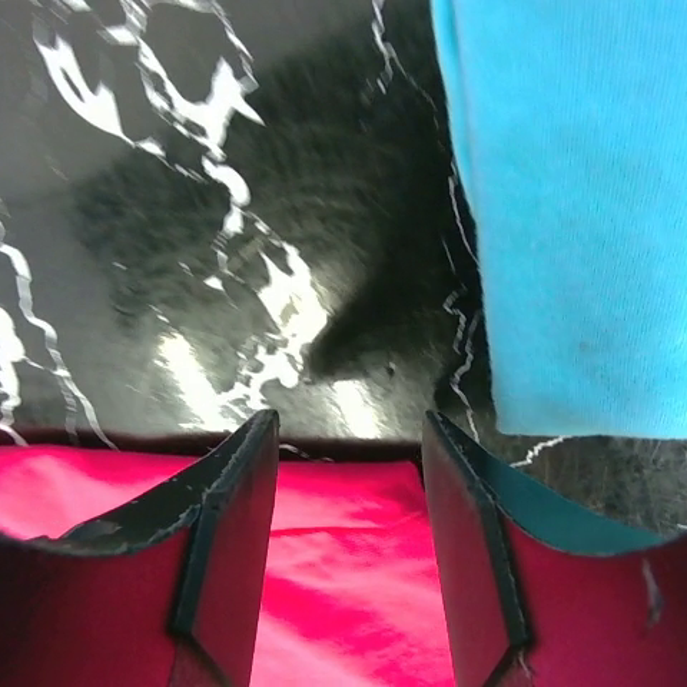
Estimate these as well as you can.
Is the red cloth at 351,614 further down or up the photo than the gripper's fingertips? down
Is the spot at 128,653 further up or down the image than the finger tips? down
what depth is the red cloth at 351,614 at 189mm
